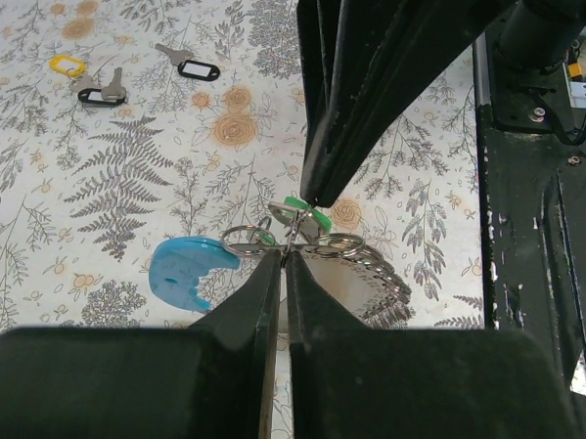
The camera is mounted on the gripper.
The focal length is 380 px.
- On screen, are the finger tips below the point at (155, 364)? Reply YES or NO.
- NO.
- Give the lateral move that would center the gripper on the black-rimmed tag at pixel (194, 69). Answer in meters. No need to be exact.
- It comes to 0.10 meters to the left.
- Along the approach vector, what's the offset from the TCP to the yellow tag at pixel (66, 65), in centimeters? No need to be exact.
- 32 centimeters more.
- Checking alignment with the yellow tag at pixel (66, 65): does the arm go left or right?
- From what I can see, left.
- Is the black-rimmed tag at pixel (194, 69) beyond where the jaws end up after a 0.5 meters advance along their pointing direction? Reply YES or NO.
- NO.
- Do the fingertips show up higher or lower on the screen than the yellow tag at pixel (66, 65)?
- In the image, the fingertips appear lower than the yellow tag at pixel (66, 65).
